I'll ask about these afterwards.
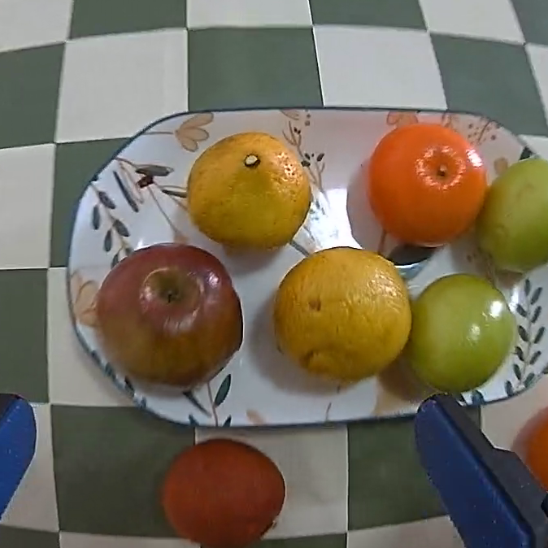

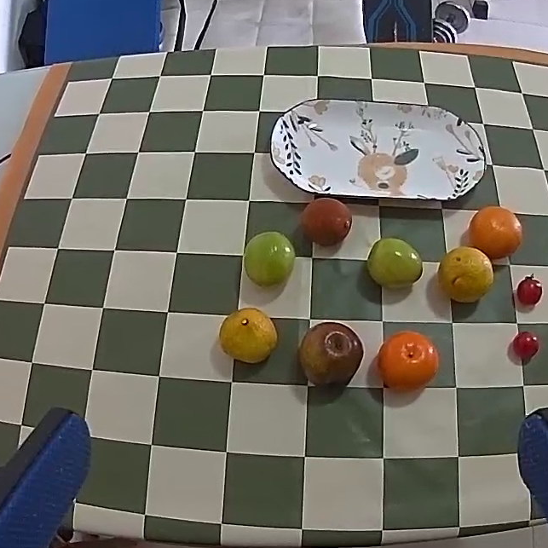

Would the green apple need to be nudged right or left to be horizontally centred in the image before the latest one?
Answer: left
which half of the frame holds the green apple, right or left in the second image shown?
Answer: right
